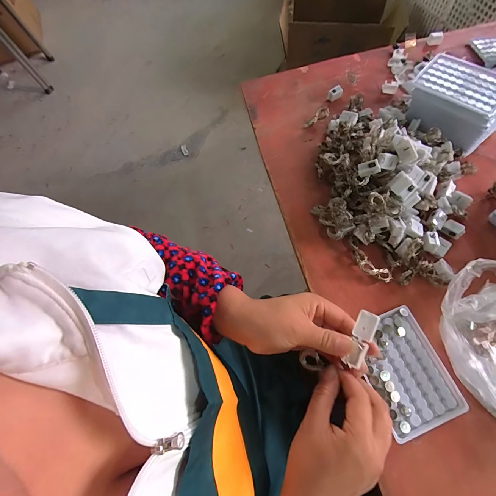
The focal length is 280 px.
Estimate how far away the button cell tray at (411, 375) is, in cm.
33.5
